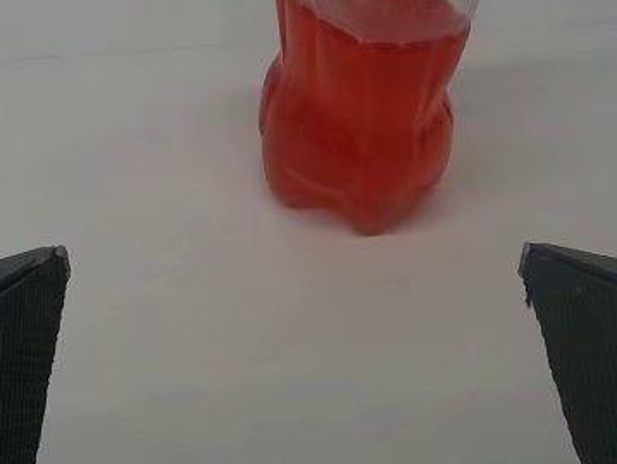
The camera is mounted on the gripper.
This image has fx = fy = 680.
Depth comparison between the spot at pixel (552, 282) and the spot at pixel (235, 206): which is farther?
The spot at pixel (235, 206)
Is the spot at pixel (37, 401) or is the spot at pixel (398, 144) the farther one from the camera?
The spot at pixel (398, 144)
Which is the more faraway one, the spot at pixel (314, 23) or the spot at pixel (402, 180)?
The spot at pixel (402, 180)
